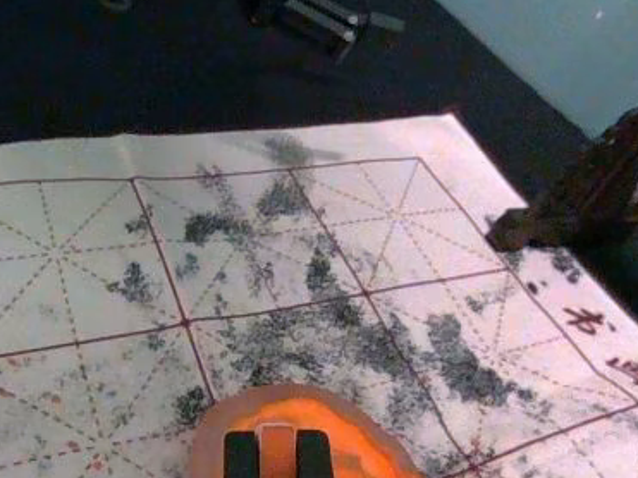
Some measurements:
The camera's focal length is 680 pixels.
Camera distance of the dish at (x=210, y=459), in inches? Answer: The depth is 9.9 inches.
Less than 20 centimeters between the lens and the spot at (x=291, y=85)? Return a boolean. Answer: False
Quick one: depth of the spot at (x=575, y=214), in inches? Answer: Its depth is about 16.2 inches.
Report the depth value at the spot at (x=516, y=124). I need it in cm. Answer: About 52.6 centimeters.
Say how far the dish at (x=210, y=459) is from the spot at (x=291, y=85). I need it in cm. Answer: Around 30.1 centimeters, point to point.
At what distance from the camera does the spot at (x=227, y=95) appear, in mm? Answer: I'd say 450 millimeters.
